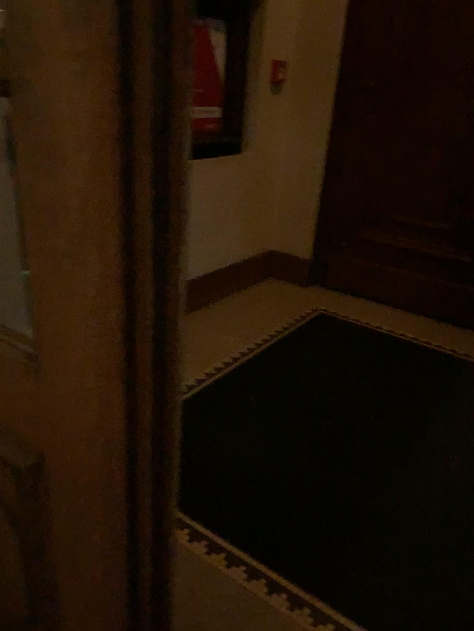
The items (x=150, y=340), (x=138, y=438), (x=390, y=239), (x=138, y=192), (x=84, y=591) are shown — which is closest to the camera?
(x=138, y=192)

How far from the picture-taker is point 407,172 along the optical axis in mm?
3490

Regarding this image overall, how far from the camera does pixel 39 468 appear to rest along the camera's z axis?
796 mm

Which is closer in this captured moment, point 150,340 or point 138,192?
point 138,192

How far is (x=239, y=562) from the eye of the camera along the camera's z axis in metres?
1.67

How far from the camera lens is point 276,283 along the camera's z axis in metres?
4.04

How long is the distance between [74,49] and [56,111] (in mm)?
62

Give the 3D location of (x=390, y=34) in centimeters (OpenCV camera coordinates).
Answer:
(98, -174, 331)

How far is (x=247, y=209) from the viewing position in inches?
148

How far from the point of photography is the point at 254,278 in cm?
402

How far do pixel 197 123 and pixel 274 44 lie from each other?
2.83 feet

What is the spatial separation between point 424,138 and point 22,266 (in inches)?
101

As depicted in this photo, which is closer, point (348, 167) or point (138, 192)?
point (138, 192)

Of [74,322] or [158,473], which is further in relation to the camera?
[158,473]

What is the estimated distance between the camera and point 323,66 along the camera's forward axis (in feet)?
11.6

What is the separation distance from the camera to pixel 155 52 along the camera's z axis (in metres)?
0.45

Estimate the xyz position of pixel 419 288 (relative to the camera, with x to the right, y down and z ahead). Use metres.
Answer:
(1.28, -0.14, 3.64)

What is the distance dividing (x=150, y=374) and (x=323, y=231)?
3505mm

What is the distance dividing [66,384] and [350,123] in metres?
3.41

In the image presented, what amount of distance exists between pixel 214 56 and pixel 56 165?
2.93 meters

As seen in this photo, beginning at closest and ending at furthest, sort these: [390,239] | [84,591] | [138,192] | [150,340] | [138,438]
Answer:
[138,192]
[150,340]
[138,438]
[84,591]
[390,239]

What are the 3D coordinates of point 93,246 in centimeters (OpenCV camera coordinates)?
(-15, -7, 55)

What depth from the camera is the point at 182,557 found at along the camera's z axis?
168 cm
